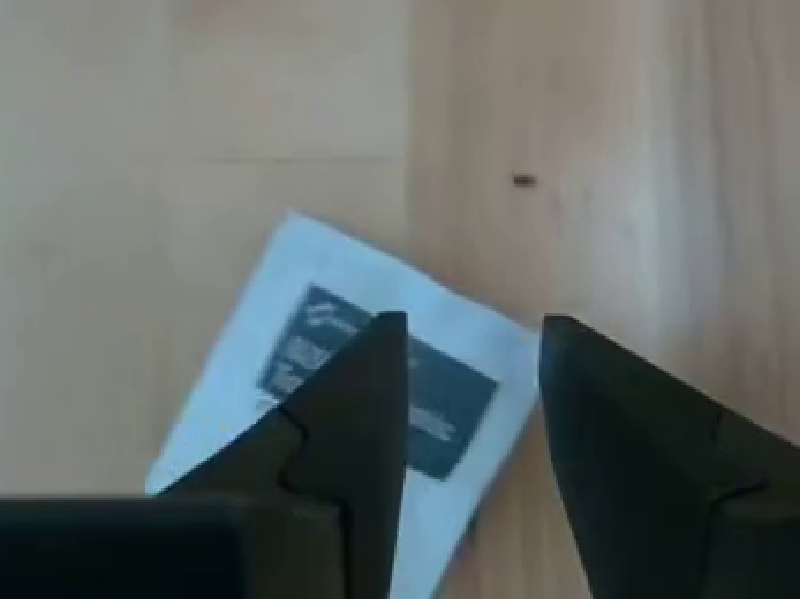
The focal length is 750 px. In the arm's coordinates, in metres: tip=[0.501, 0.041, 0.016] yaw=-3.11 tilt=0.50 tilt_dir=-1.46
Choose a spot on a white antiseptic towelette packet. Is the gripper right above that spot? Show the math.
White antiseptic towelette packet: at (323, 282)
Where the gripper would land: (470, 334)
Error right in the picture ≈ -0.025 m
Error up in the picture ≈ 0.009 m
Picture right, in the arm's axes = (cos(yaw), sin(yaw)) = (cos(-3.11), sin(-3.11)) = (-1.000, -0.032)
Picture up, in the arm's axes = (-sin(yaw), cos(yaw)) = (0.032, -1.000)
Move = error right × picture right + error up × picture up = -0.025 × (-1.000, -0.032) + 0.009 × (0.032, -1.000) = (0.025, -0.008) m
Target = tip + move = (0.501, 0.041) + (0.025, -0.008) = (0.526, 0.033) m
Length of the move = √(0.025² + (-0.008)²) = 0.026 m
Lined up (within 0.02 m)? 0.026 ≥ 0.02, so no
